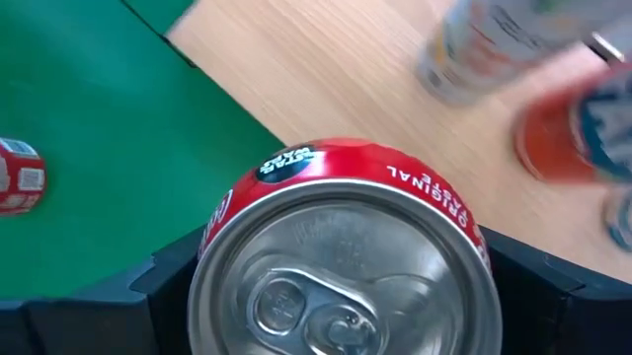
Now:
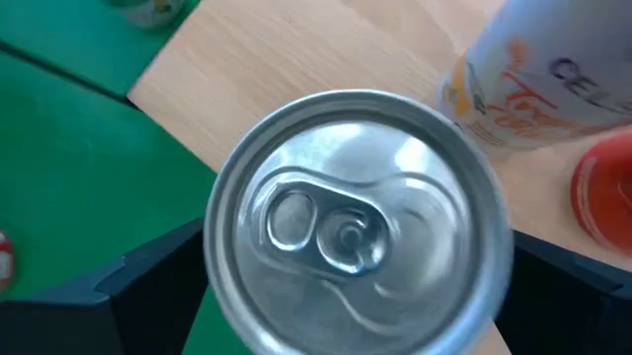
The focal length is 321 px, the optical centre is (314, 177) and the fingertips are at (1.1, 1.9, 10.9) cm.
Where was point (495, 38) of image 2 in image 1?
[462, 1]
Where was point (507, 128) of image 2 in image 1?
[467, 66]
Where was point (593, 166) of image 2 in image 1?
[530, 113]
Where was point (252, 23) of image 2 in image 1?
out of view
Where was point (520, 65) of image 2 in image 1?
[476, 16]
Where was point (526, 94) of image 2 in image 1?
[480, 37]
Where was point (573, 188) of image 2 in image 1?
[514, 132]
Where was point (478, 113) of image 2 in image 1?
[449, 59]
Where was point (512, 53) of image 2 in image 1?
[472, 9]
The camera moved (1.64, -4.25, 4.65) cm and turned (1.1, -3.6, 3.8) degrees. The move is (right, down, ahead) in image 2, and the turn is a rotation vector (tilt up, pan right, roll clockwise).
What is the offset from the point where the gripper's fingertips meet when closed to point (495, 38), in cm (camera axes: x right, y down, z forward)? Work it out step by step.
Match in image 1: (462, 1)
Lens distortion: small
With the camera's turn undone = (462, 1) rotated by (-1.1, 3.6, -3.8) degrees = (473, -6)
Disparity in y = -6 - 38 = -44 px
Pixels from centre = -6 - 177 = -183 px
Depth = (focal length * move down - pixels from centre * move ahead) / disparity = (321 * (-4.25) - (-183) * 4.65) / (-44) = (-1364.25 - (-850.95)) / (-44) = -513.3 / (-44) = 11.7 cm
Right of the camera = (x - centre x) * depth / focal length = (495 - 314) * 11.7 / 321 = 6.6 cm
Down from the camera = (y - centre y) * depth / focal length = (38 - 177) * 11.7 / 321 = -5.1 cm
Offset = (right, down, depth) - fingertips = (6.6, -5.1, 11.7) - (1.1, 1.9, 10.9) = (5.5, -7.0, 0.8) cm
Between the fingers? no
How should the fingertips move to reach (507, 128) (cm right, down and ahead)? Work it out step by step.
Match in image 1: (467, 66)
Lens distortion: small
With the camera's turn undone = (467, 66) rotated by (-1.1, 3.6, -3.8) degrees = (484, 59)
Disparity in y = 59 - 128 = -69 px
Pixels from centre = 59 - 177 = -118 px
Depth = (focal length * move down - pixels from centre * move ahead) / disparity = (321 * (-4.25) - (-118) * 4.65) / (-69) = (-1364.25 - (-548.7)) / (-69) = -815.55 / (-69) = 11.8 cm
Right of the camera = (x - centre x) * depth / focal length = (507 - 314) * 11.8 / 321 = 7.1 cm
Down from the camera = (y - centre y) * depth / focal length = (128 - 177) * 11.8 / 321 = -1.8 cm
Offset = (right, down, depth) - fingertips = (7.1, -1.8, 11.8) - (1.1, 1.9, 10.9) = (6.0, -3.7, 0.9) cm
Between the fingers? no
